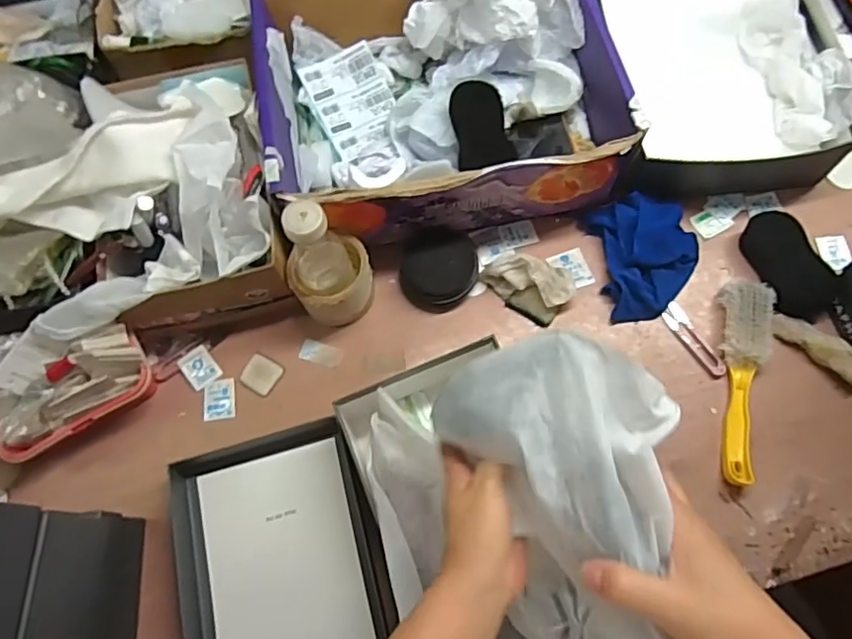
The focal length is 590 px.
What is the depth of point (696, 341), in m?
0.678
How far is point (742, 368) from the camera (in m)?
0.628
